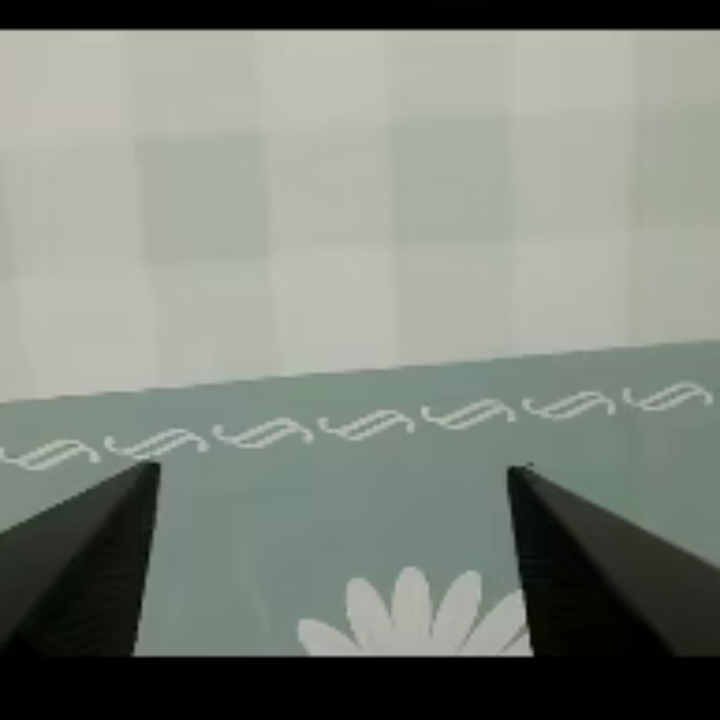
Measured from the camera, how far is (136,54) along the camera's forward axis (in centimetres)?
26.7

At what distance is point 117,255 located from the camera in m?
0.279

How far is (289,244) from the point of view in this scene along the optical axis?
286 mm

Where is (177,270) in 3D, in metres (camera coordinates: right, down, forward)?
(-0.058, -0.028, 0.283)

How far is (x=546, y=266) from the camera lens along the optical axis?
0.298 metres

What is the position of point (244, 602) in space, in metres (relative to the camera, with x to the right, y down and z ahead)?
(-0.040, 0.084, 0.310)

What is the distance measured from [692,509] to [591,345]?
7.4cm

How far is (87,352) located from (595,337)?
0.552 feet

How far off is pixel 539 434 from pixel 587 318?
1.69 inches

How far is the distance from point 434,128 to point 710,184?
95 mm

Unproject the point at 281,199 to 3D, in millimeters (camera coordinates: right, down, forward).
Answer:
(-25, -51, 282)

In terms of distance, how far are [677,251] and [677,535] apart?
0.338ft

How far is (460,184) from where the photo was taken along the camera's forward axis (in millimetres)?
288

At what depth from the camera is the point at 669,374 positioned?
0.313 m

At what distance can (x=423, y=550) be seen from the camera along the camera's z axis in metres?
0.314

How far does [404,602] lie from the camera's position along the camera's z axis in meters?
0.317

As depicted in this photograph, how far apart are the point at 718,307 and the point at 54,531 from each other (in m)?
0.267

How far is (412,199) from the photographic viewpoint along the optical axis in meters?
0.288
